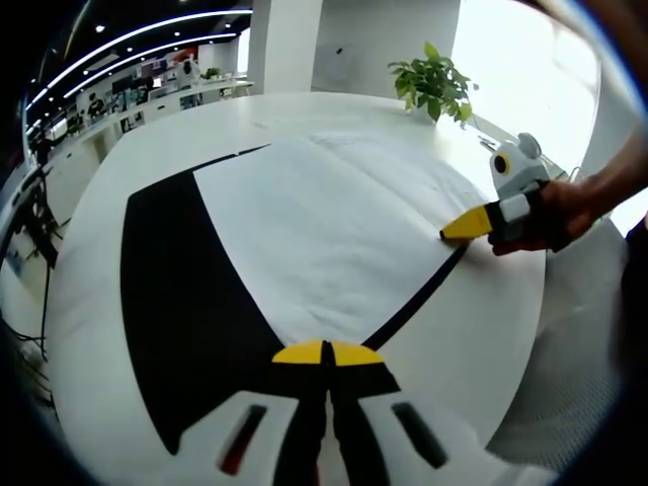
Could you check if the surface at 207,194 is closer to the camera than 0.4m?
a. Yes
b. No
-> a.
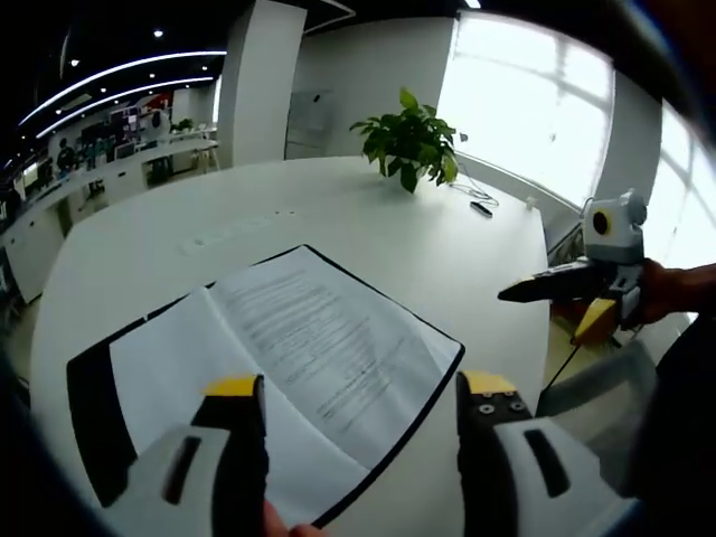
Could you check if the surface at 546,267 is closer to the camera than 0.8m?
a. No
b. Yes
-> b.
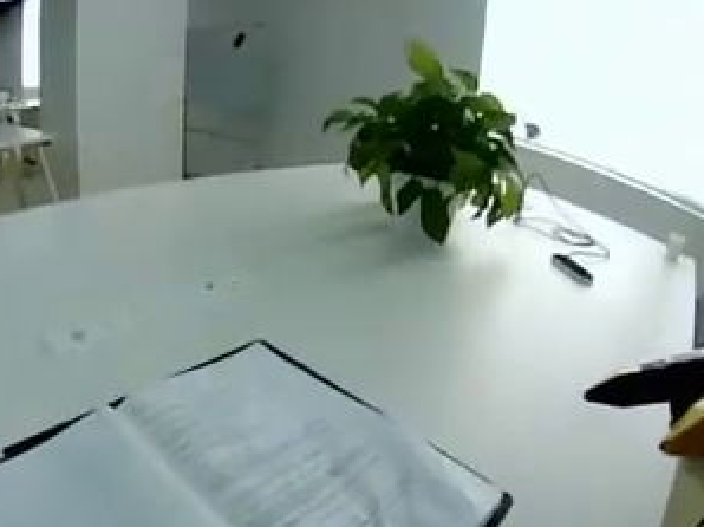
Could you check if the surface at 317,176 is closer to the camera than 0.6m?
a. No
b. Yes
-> a.
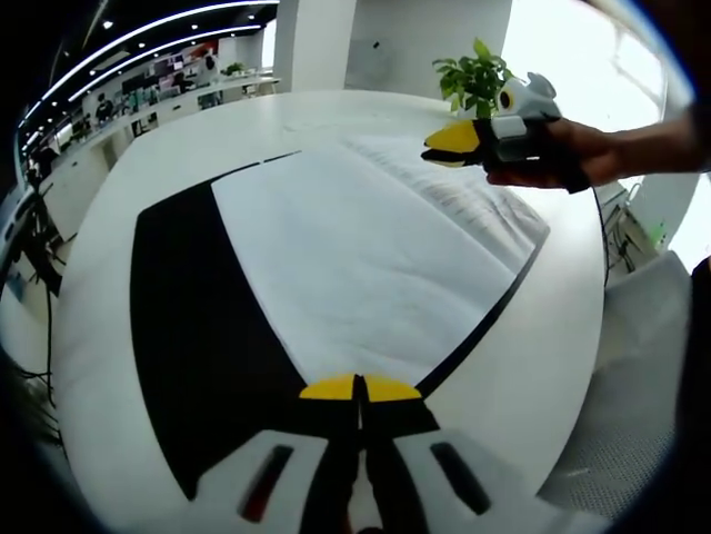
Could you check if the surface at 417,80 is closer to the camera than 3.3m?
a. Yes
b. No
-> a.
